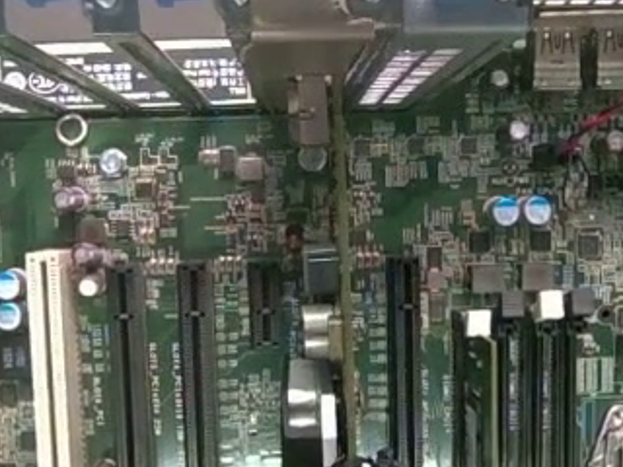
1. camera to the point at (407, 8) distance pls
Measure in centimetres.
~11.9 cm
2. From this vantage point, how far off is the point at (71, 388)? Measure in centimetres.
~22.1 cm
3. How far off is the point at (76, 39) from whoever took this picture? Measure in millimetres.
~129 mm
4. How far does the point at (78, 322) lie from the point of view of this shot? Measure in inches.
~8.9 in
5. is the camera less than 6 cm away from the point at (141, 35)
no
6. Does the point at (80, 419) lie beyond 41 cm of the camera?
no
